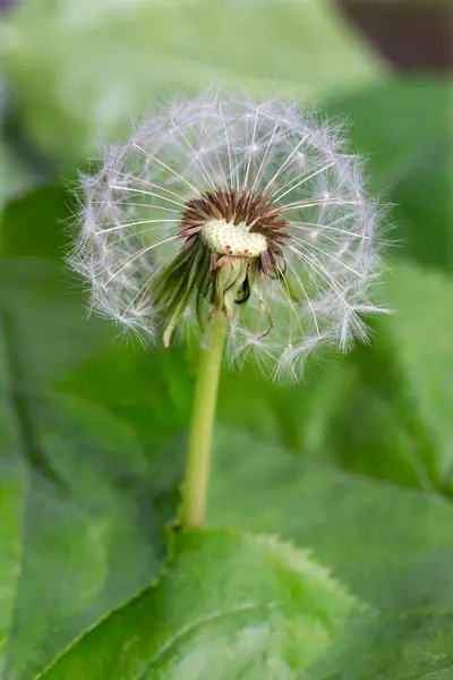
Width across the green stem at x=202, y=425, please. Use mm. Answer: 3 millimetres
